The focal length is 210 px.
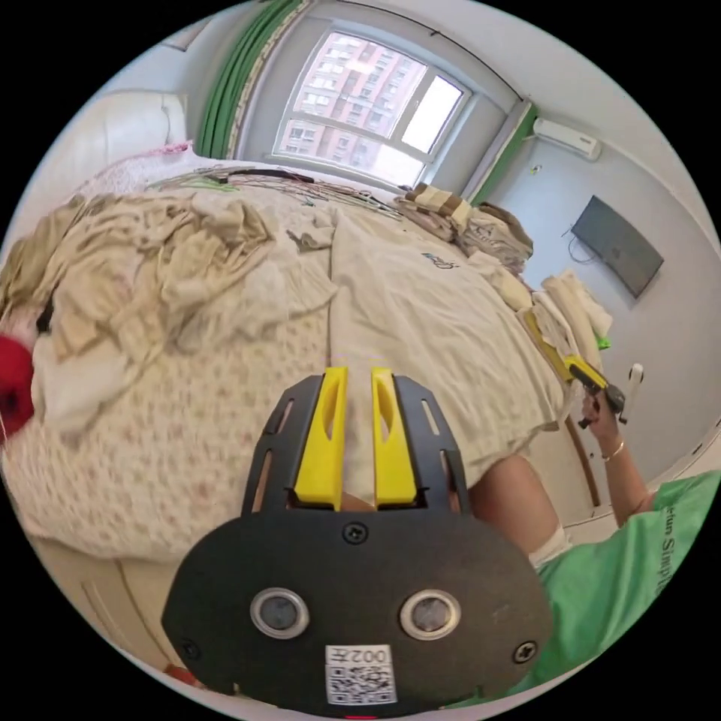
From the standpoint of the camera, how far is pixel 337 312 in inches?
11.18

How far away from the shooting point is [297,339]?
22.4 centimetres

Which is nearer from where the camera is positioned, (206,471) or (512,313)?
(206,471)

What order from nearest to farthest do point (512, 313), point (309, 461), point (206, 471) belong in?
point (309, 461) → point (206, 471) → point (512, 313)

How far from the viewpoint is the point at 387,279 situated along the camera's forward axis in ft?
1.309

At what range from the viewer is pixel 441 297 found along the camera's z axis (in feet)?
1.462

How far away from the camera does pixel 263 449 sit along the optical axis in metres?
0.072

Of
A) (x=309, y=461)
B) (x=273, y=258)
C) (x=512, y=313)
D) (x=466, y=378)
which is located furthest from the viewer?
(x=512, y=313)

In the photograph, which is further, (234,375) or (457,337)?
(457,337)

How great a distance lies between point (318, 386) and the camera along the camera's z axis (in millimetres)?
102

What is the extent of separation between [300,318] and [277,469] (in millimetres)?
204

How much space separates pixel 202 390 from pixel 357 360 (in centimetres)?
16.3

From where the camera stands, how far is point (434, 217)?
83.3 centimetres

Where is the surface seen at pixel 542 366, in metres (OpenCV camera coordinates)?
(0.518, -0.003, 0.491)

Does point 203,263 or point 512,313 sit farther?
point 512,313

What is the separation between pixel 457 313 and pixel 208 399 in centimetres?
45.8

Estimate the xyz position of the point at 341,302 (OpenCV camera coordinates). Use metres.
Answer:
(-0.034, -0.094, 0.301)

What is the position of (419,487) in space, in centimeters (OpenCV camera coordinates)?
(1.8, 3.9, 6.1)

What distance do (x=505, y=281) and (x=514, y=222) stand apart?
34.8 cm

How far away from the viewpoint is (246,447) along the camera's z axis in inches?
5.71

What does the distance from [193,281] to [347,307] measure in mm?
202

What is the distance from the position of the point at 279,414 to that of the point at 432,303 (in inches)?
15.59

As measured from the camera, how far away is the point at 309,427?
0.266ft
